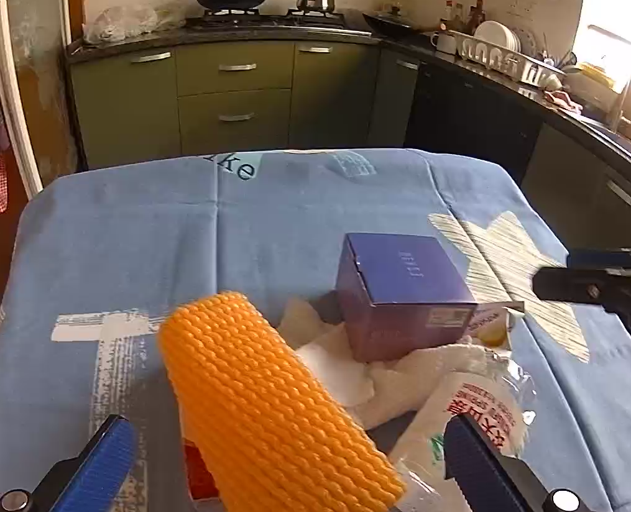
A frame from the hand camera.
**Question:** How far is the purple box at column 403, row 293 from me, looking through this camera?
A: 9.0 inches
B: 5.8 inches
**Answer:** A

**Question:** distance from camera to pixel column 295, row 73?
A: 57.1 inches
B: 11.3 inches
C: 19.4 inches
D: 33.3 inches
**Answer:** A

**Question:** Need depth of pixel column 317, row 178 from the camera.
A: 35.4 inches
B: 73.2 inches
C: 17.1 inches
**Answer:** C

